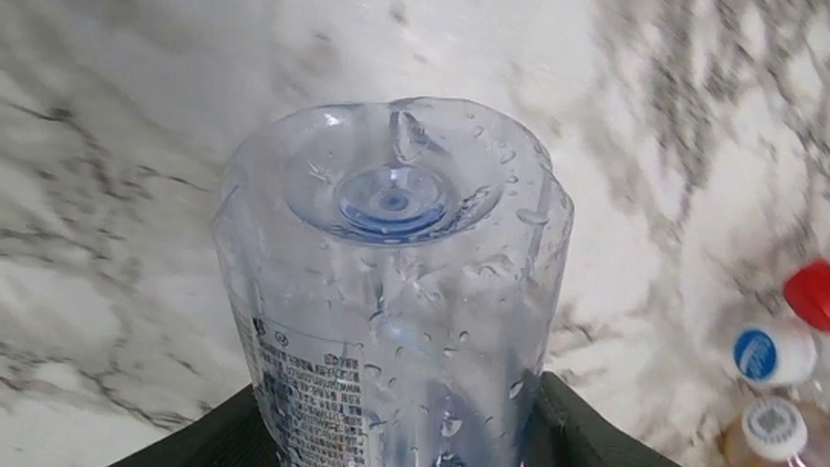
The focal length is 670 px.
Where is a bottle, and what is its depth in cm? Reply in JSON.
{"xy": [394, 308], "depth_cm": 10.1}
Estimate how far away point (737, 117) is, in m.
0.255
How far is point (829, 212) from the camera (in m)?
0.318
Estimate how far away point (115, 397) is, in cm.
21.7
